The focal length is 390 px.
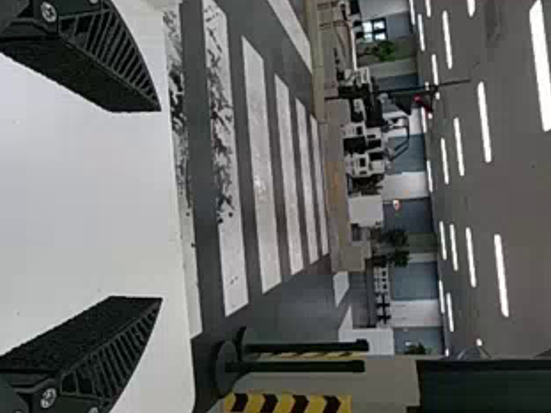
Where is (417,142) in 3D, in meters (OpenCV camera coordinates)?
(4.816, -2.169, 12.802)

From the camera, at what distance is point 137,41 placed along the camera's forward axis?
65.8cm

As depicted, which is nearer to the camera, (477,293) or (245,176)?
(245,176)

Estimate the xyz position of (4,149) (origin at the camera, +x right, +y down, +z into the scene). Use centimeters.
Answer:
(-28.7, -6.0, 42.0)

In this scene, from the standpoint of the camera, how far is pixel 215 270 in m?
2.493

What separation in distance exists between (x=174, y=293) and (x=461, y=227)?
9.230 meters

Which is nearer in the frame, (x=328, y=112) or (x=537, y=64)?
(x=537, y=64)

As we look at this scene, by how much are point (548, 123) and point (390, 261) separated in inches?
411.62

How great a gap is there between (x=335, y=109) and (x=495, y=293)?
4137mm

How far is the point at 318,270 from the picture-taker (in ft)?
17.962

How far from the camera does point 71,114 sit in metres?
0.508

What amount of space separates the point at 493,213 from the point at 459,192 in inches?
110.92

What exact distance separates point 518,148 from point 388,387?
11.973 ft

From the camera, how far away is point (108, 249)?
1.804 ft

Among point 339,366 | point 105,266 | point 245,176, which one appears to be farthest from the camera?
point 245,176

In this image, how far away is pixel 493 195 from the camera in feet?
19.287

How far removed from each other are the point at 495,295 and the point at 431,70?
704.7 cm

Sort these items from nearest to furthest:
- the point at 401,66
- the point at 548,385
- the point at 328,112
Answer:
1. the point at 548,385
2. the point at 328,112
3. the point at 401,66

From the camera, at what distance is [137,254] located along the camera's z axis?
1.987 ft

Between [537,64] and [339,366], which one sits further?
[537,64]

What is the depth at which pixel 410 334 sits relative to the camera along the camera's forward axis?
13340 millimetres

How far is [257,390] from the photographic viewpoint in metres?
2.514

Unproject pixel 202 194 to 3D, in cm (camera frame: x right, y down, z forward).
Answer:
(-44.9, -7.8, 242.4)
